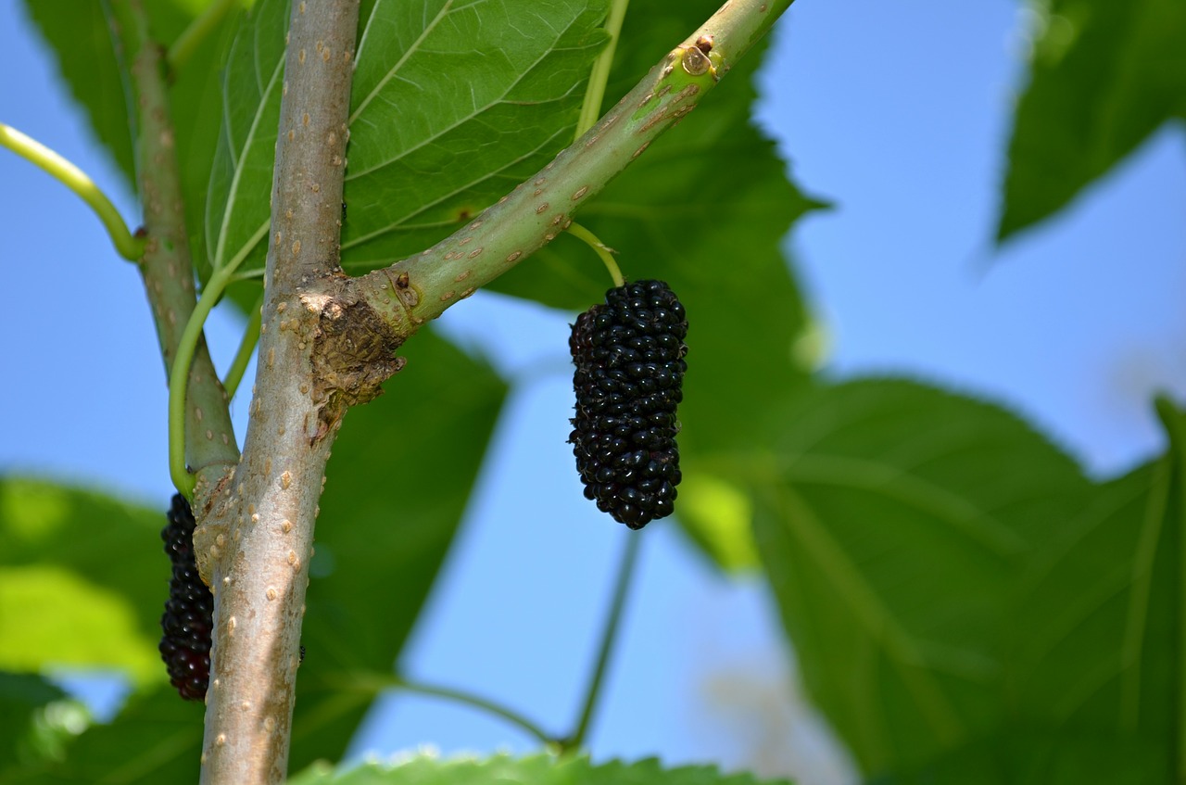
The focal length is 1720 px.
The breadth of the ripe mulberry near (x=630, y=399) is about one centimetre.
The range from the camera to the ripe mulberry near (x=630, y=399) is eighteen centimetres.
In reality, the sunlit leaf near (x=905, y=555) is seven centimetres wide.
